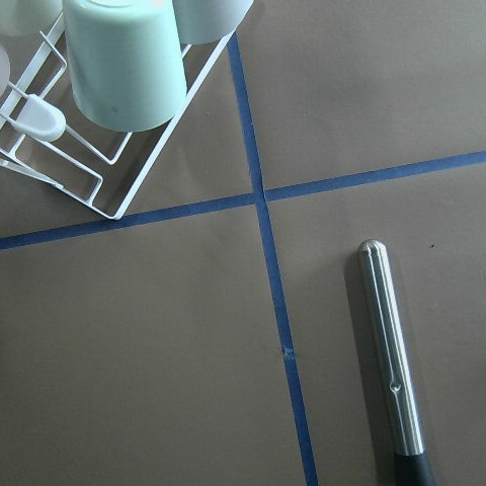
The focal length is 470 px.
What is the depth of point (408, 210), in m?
0.400
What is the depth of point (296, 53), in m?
0.404
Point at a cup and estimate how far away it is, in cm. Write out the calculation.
Pixel: (126, 63)
Edges: (70, 68), (181, 59)
Size in the image = √((181 − 70)² + (68 − 59)²) = 111 px
Real size ≈ 6.6 cm
Depth = focal length × real size ÷ size in the image = 470 × 6.6 ÷ 111 = 27.9 cm
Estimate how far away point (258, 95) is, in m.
0.404
